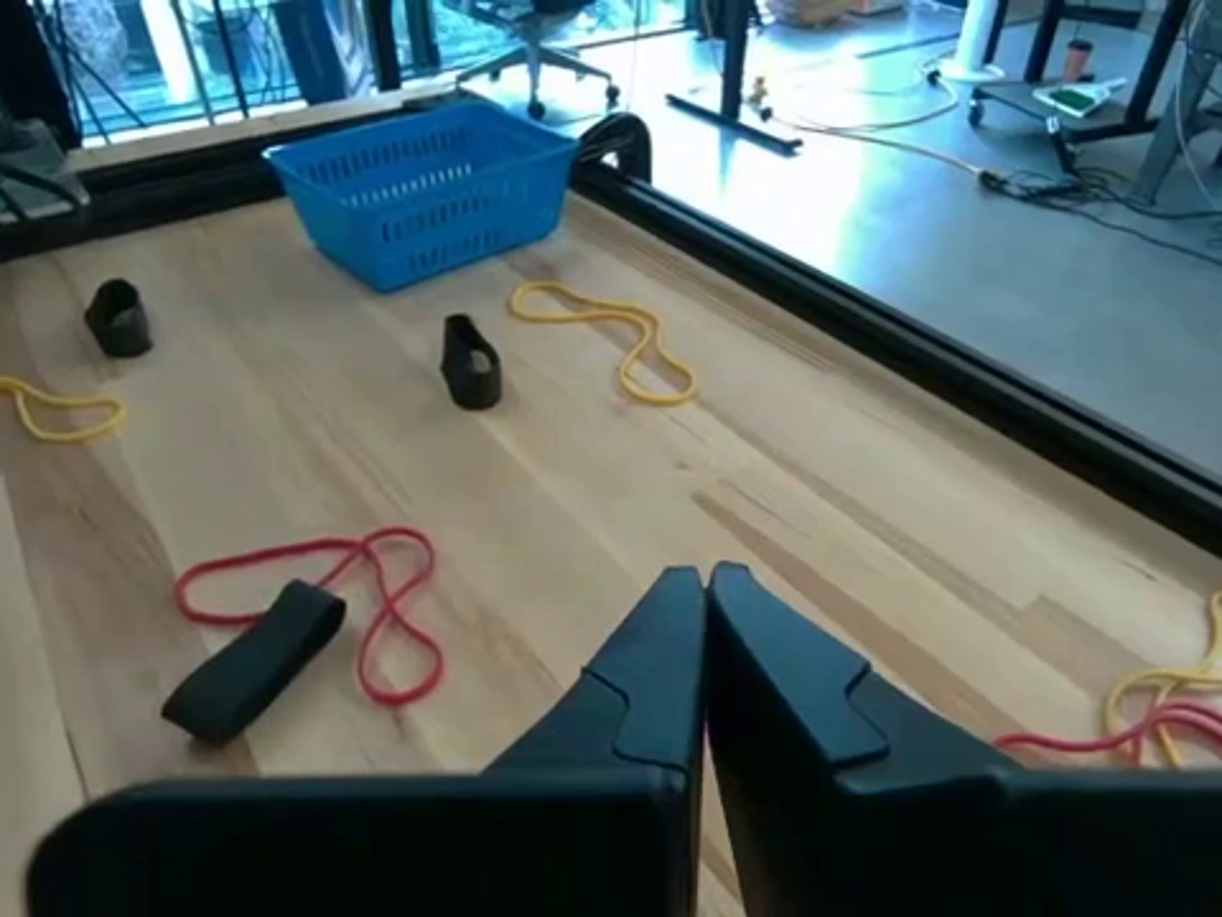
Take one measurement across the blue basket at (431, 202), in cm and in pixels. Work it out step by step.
Physical span ≈ 16.0 cm
Edges: (304, 226), (571, 159)
Span in pixels = sqrt((571 - 304)^2 + (226 - 159)^2) = 275 px
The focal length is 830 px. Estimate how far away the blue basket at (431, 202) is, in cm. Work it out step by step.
Depth = focal length * physical span / span in pixels = 830 * 16.0 / 275 = 48.3 cm
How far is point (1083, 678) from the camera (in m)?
0.269
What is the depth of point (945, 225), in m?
2.522
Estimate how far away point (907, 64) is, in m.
3.850
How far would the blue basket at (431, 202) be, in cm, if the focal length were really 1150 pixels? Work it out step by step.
Depth = focal length * physical span / span in pixels = 1150 * 16.0 / 275 = 66.9 cm
